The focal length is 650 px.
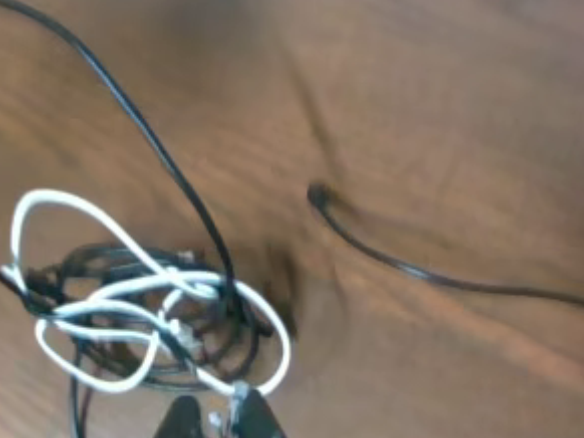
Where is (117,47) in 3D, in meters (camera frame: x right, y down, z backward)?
(-0.141, -0.138, -0.511)

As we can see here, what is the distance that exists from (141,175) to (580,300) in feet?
0.957

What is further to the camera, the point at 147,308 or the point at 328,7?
the point at 328,7

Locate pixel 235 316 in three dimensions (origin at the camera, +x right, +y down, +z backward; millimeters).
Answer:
(-37, 62, -412)

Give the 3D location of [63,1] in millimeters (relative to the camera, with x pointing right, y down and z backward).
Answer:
(-197, -188, -538)

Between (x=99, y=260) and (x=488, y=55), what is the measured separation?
30.5 centimetres

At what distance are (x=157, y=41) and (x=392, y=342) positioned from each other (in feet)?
0.960

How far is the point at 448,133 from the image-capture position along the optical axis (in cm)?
45.4

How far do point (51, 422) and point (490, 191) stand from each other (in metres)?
0.316

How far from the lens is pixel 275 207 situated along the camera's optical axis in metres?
0.443

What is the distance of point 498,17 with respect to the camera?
48.7 cm

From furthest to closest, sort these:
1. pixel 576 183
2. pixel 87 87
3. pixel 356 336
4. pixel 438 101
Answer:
pixel 87 87, pixel 438 101, pixel 576 183, pixel 356 336

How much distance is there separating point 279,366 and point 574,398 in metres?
0.163

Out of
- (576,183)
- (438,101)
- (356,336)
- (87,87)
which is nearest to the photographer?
(356,336)

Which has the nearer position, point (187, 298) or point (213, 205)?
point (187, 298)

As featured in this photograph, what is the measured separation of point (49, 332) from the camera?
421mm

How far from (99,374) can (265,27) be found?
285 mm

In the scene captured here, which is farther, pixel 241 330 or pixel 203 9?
pixel 203 9

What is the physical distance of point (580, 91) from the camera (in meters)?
0.457

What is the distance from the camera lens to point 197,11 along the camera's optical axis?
51.8 centimetres

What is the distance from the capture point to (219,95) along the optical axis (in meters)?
0.484

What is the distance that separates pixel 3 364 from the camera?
41.5 centimetres

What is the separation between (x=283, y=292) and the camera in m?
0.420
